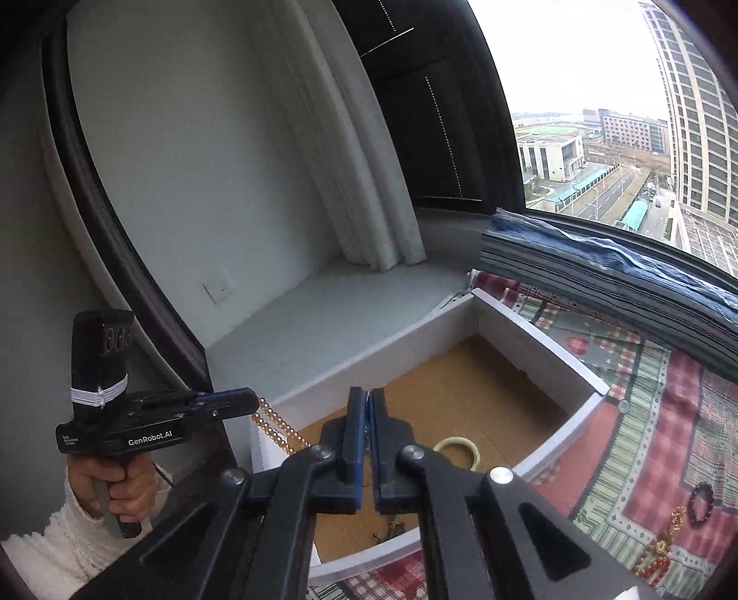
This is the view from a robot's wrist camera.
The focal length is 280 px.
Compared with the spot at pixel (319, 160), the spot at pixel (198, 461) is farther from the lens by 44.8 centimetres.
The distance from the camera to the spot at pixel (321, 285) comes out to 98.7 centimetres.
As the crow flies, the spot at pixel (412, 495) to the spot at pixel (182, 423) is 16.5 centimetres.
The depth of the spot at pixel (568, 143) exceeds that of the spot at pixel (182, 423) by 28.8 centimetres.
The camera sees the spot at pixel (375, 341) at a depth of 67.1 centimetres.
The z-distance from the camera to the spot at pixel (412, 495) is 6.6 centimetres.
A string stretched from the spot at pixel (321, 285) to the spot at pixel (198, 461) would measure 124.8 centimetres.
